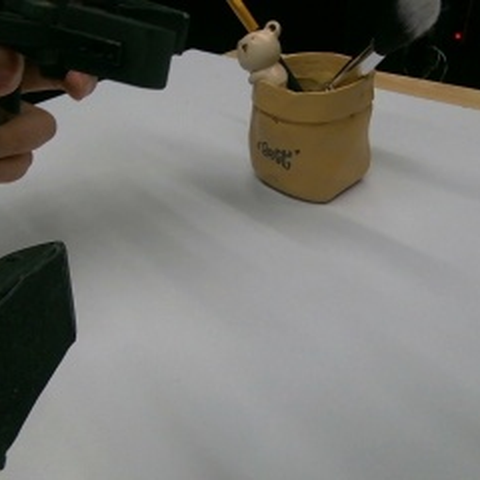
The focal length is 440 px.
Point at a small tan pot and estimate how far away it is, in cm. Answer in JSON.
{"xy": [309, 125], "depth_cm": 25.9}
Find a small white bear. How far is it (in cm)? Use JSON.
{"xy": [259, 45], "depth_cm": 26.0}
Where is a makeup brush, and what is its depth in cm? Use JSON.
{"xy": [403, 29], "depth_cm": 21.8}
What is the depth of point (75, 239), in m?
0.290
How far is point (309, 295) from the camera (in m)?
0.228
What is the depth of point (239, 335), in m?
0.213
